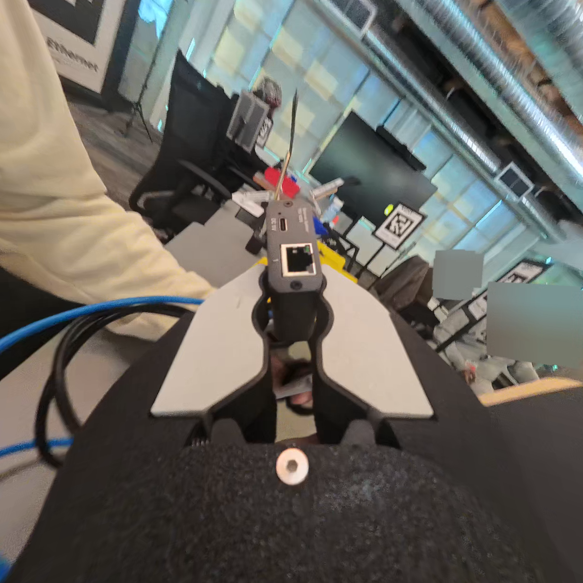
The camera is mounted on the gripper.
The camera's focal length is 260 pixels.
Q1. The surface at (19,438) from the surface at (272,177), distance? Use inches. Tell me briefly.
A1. About 82.7 inches.

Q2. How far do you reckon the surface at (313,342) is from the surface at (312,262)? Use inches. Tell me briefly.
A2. Best guess: 4.2 inches.

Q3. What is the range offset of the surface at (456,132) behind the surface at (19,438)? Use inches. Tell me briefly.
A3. Estimated 147.8 inches.

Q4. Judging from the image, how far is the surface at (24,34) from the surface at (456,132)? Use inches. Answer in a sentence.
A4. My estimate is 205.7 inches.

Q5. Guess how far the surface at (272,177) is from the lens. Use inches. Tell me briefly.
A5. About 80.7 inches.

